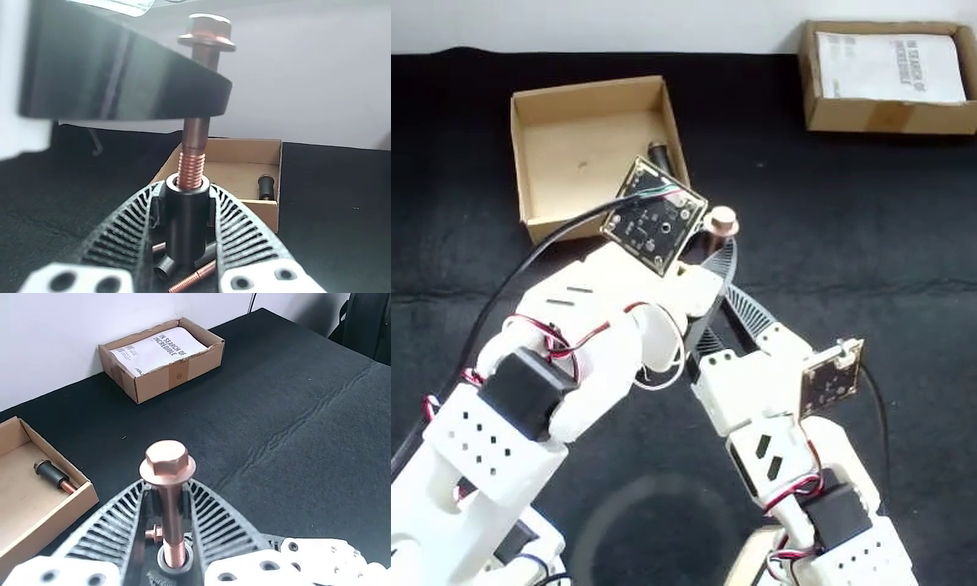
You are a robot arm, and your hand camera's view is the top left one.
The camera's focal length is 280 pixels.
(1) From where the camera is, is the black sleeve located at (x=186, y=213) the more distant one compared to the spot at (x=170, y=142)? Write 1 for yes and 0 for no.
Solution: 0
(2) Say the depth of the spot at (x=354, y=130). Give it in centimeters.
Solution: 43.6 centimeters from the camera.
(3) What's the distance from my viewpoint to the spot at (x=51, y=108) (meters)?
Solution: The spot at (x=51, y=108) sits about 0.063 meters away.
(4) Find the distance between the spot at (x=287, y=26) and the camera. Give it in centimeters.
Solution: About 41.4 centimeters.
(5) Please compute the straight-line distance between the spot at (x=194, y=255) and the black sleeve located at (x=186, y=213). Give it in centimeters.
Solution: Estimated: 2.5 centimeters.
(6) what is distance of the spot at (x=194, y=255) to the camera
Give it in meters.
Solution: Around 0.130 meters.
